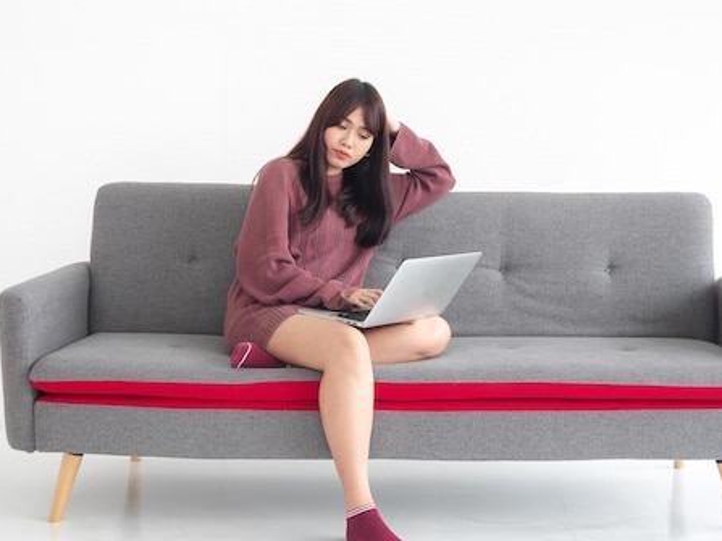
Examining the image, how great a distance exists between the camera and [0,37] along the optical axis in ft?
13.6

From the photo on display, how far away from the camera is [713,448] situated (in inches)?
112

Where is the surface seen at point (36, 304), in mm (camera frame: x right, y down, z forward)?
(-787, 82, 3006)

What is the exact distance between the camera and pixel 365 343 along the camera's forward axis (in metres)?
2.85

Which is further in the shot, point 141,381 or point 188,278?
point 188,278

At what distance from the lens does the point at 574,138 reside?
409 centimetres

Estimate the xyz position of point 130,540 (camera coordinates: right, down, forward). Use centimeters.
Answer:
(-53, 62, 286)

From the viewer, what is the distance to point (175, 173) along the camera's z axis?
414 centimetres

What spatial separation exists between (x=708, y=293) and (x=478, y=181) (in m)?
1.00

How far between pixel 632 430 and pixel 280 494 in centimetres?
99

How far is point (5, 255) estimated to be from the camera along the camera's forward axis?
421cm

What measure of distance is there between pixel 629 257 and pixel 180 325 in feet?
4.18

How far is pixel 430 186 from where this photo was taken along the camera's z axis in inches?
135

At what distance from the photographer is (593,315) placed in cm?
341

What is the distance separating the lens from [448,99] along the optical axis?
409cm

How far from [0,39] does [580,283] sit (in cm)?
212

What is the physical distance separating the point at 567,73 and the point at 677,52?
375 mm

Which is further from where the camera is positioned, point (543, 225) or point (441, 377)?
point (543, 225)

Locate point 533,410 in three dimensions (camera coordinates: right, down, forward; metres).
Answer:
(0.40, 0.33, 2.85)

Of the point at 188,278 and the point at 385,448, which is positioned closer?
the point at 385,448

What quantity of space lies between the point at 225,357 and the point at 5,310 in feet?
1.75
